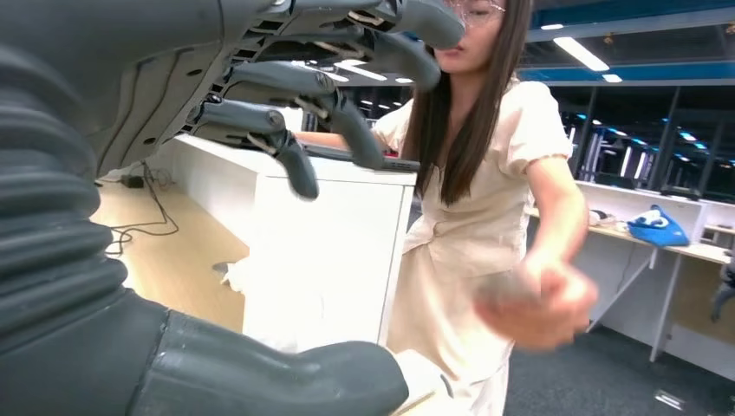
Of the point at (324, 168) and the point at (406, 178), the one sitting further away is the point at (406, 178).
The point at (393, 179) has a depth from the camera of 0.427 m.
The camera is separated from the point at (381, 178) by 0.416 m.
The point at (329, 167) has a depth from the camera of 0.371 m.
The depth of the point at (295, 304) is 0.389 m.
